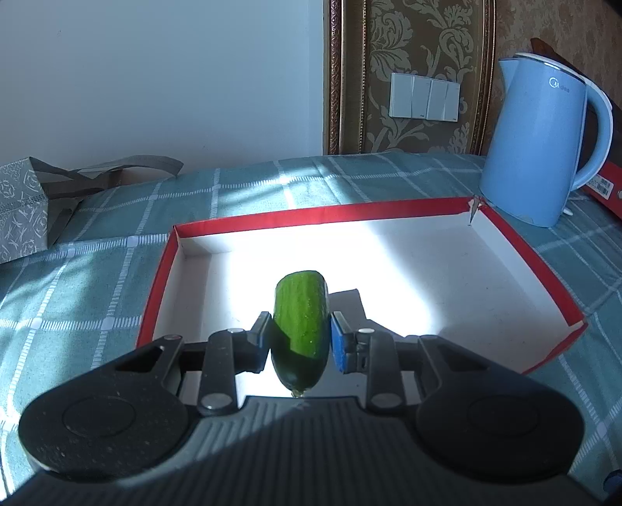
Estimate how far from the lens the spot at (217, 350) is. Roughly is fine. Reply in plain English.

8 centimetres or so.

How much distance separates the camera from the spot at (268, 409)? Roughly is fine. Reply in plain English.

It's 6 centimetres away.

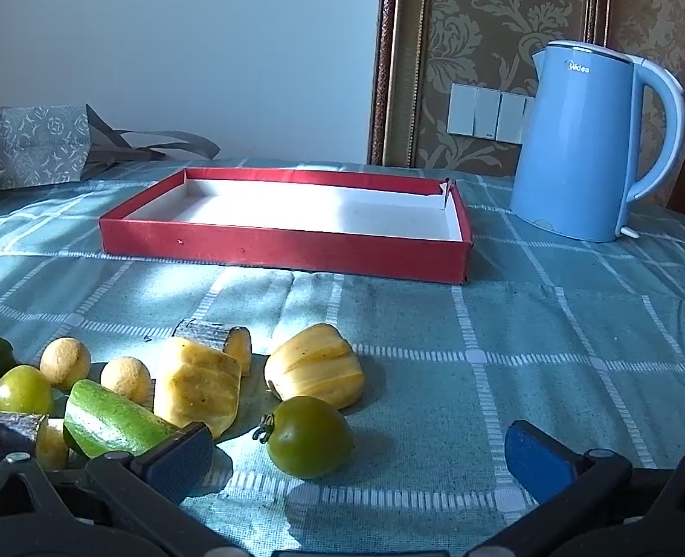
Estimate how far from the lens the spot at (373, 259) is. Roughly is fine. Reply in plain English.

34 centimetres or so.

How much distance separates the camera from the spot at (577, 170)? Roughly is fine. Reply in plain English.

It's 46 centimetres away.

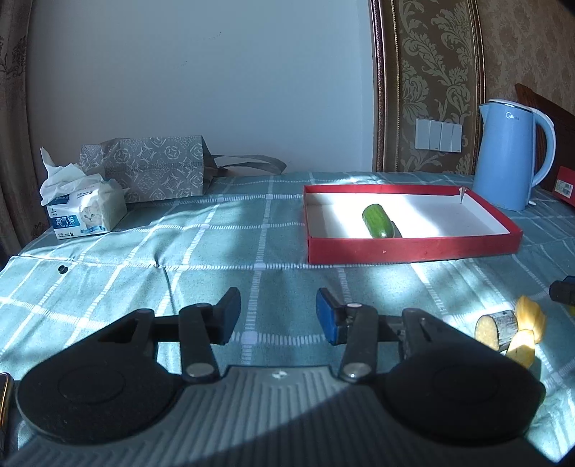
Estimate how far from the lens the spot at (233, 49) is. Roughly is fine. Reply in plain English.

62 centimetres or so.

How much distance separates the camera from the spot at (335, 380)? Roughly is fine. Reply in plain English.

It's 6 centimetres away.

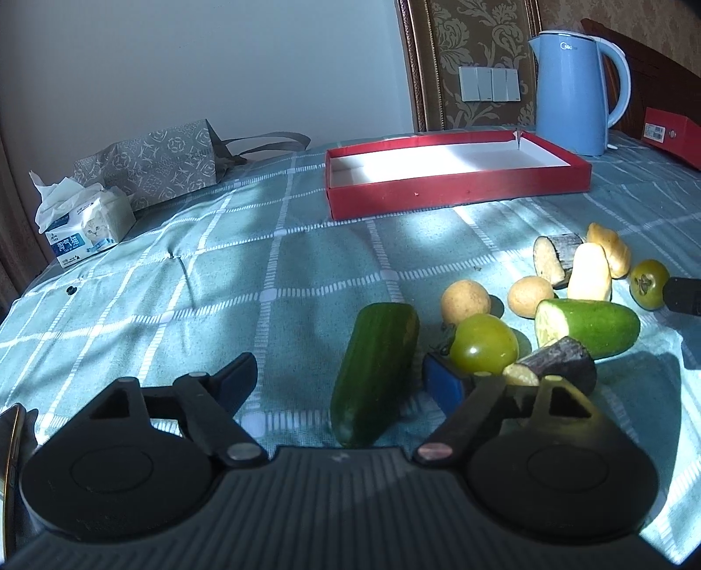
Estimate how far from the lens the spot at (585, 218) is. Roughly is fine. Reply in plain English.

26 centimetres or so.

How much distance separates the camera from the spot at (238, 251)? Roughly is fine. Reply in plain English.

It's 30 centimetres away.

